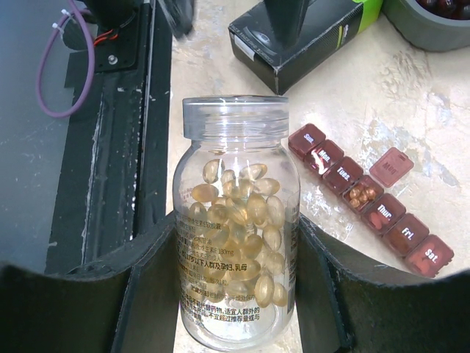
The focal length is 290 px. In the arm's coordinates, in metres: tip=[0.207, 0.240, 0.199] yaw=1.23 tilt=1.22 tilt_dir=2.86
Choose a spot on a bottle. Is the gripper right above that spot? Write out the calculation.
Bottle: pixel (237, 183)
Going straight down, the gripper lands at: (238, 215)
Offset right in the picture ≈ 0.008 m
Offset up in the picture ≈ 0.000 m
Picture right, in the arm's axes = (cos(yaw), sin(yaw)) = (cos(1.23), sin(1.23)) = (0.334, 0.942)
Picture up, in the arm's axes = (-sin(yaw), cos(yaw)) = (-0.942, 0.334)
Move = offset right × picture right + offset up × picture up = 0.008 × (0.334, 0.942) + 0.000 × (-0.942, 0.334) = (0.003, 0.008) m
Goal = tip + move = (0.207, 0.240) + (0.003, 0.008) = (0.210, 0.248) m
Length of the move = √(0.003² + 0.008²) = 0.009 m
Lined up (within 0.02 m)? 0.009 < 0.02, so yes
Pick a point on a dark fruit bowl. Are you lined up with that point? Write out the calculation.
Dark fruit bowl: pixel (429, 32)
Going straight down, the gripper lands at: (238, 215)
Offset right in the picture ≈ 0.202 m
Offset up in the picture ≈ 0.241 m
Picture right, in the arm's axes = (cos(yaw), sin(yaw)) = (cos(1.23), sin(1.23)) = (0.334, 0.942)
Picture up, in the arm's axes = (-sin(yaw), cos(yaw)) = (-0.942, 0.334)
Move = offset right × picture right + offset up × picture up = 0.202 × (0.334, 0.942) + 0.241 × (-0.942, 0.334) = (-0.160, 0.271) m
Goal = tip + move = (0.207, 0.240) + (-0.160, 0.271) = (0.047, 0.511) m
Length of the move = √((-0.160)² + 0.271²) = 0.315 m
Lined up (within 0.02 m)? 0.315 ≥ 0.02, so no
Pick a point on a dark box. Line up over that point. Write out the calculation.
Dark box: pixel (283, 38)
Going straight down, the gripper lands at: (238, 215)
Offset right in the picture ≈ 0.028 m
Offset up in the picture ≈ 0.116 m
Picture right, in the arm's axes = (cos(yaw), sin(yaw)) = (cos(1.23), sin(1.23)) = (0.334, 0.942)
Picture up, in the arm's axes = (-sin(yaw), cos(yaw)) = (-0.942, 0.334)
Move = offset right × picture right + offset up × picture up = 0.028 × (0.334, 0.942) + 0.116 × (-0.942, 0.334) = (-0.100, 0.065) m
Goal = tip + move = (0.207, 0.240) + (-0.100, 0.065) = (0.107, 0.305) m
Length of the move = √((-0.100)² + 0.065²) = 0.119 m
Lined up already (within 0.02 m)? 0.119 ≥ 0.02, so no
